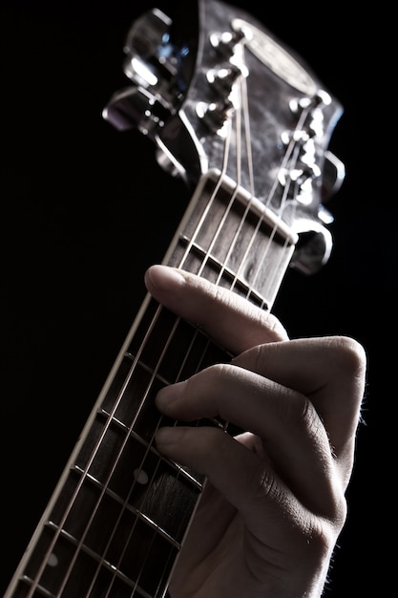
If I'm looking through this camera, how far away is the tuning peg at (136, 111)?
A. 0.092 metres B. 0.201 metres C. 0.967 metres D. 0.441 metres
D. 0.441 metres

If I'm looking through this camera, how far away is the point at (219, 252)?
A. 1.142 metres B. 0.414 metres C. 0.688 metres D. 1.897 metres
B. 0.414 metres

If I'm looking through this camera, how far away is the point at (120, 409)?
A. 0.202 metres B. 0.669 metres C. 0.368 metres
C. 0.368 metres

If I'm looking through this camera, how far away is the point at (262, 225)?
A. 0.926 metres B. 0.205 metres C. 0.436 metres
C. 0.436 metres

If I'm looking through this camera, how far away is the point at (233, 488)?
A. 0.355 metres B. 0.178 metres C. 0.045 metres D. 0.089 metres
A. 0.355 metres

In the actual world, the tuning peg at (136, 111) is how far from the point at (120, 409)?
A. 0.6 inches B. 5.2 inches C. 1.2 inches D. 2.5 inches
B. 5.2 inches

